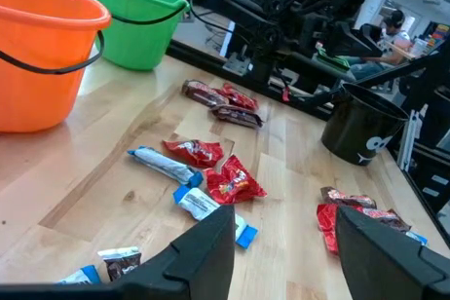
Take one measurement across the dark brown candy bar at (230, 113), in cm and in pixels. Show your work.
Physical size ≈ 9.5 cm
Opposite edges: (211, 109), (262, 121)
Apparent size = √((262 − 211)² + (121 − 109)²) = 52 px
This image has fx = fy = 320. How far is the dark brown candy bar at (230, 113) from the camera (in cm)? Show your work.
Distance = focal length × physical size / apparent size = 320 × 9.5 / 52 = 58.5 cm
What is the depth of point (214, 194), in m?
0.352
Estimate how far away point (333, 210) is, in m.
0.401
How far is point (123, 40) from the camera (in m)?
0.521
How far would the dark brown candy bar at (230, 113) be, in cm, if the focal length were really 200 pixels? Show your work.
Distance = focal length × physical size / apparent size = 200 × 9.5 / 52 = 36.5 cm
